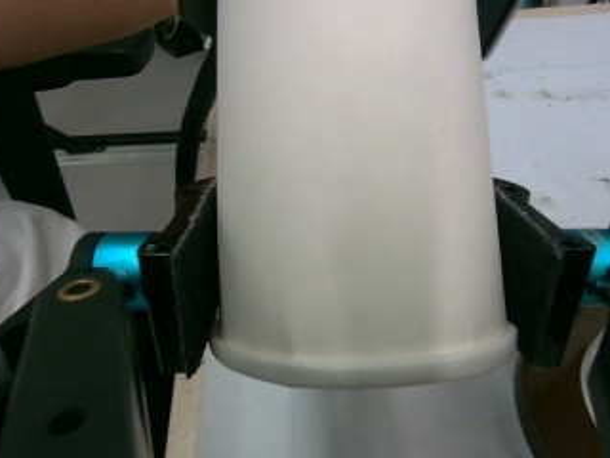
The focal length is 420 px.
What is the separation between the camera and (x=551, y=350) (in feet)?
0.264

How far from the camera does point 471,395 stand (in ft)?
0.572

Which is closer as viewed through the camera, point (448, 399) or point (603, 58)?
point (448, 399)

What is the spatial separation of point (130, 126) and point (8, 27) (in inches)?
58.64

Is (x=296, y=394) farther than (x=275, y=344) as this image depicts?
Yes

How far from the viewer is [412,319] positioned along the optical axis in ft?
0.249

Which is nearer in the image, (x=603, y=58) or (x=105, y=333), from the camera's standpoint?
(x=105, y=333)

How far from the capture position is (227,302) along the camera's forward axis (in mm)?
88

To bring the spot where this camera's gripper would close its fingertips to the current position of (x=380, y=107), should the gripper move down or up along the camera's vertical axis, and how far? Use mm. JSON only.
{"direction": "up", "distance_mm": 28}

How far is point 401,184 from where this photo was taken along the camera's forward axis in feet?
0.248

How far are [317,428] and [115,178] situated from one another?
142.8 cm

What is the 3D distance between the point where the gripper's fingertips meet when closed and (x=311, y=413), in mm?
95

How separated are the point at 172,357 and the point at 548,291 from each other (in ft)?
0.239

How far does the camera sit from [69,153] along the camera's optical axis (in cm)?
153.2

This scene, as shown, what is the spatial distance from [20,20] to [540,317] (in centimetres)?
34.0

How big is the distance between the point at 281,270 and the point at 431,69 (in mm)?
46

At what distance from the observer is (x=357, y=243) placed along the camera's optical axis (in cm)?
7.6

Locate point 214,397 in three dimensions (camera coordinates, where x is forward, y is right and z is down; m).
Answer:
(0.181, -0.039, 0.074)

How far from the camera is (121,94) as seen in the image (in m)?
1.861

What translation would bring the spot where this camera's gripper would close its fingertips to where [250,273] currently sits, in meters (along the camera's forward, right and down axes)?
(-0.029, -0.022, 0.003)

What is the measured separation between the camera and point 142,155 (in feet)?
4.949

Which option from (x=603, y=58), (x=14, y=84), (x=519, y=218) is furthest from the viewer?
(x=603, y=58)

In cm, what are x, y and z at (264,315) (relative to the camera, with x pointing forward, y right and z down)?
(8.1, -0.8, 1.7)

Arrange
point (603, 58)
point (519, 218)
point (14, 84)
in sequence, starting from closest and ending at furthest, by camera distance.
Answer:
1. point (519, 218)
2. point (14, 84)
3. point (603, 58)

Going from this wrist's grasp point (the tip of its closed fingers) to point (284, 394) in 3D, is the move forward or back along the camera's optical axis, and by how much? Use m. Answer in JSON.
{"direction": "forward", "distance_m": 0.069}

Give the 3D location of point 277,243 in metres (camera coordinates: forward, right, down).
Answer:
(0.079, -0.005, 0.003)

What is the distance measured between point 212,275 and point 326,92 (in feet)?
0.155
